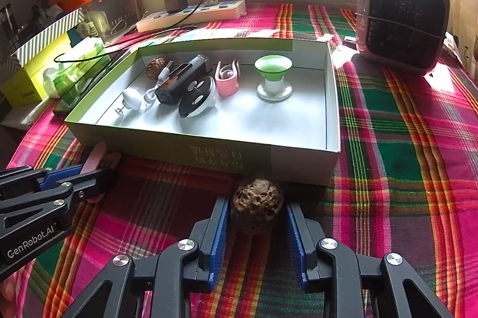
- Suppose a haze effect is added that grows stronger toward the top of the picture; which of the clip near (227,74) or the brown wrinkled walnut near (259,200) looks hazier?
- the clip
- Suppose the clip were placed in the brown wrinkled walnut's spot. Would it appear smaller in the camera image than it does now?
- no
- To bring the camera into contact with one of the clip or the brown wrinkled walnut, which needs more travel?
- the clip
